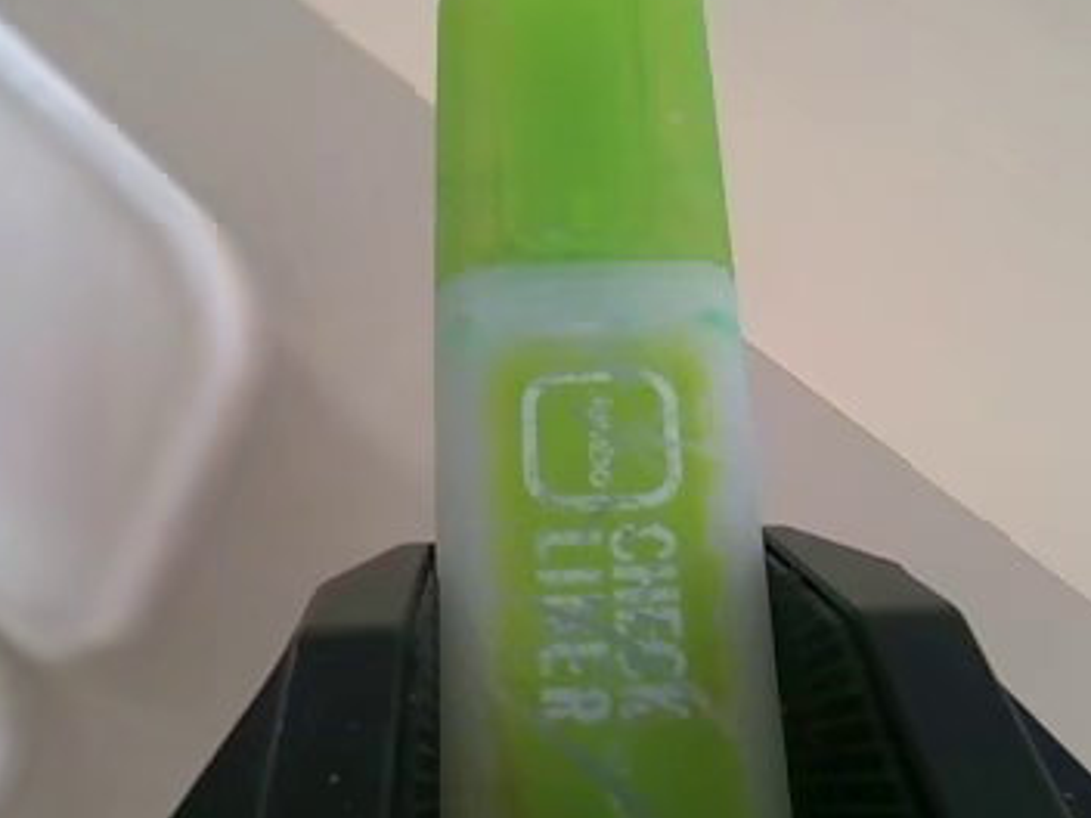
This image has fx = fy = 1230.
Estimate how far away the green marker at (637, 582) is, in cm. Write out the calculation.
Real span ≈ 2.2 cm
Edge pixels: (442, 583), (764, 582)
Apparent span = √((764 − 442)² + (583 − 582)²) = 322 px
Depth = focal length × real span / apparent span = 1230 × 2.2 / 322 = 8.4 cm
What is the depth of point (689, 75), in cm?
10.3
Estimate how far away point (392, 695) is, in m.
0.07
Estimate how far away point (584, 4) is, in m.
0.10
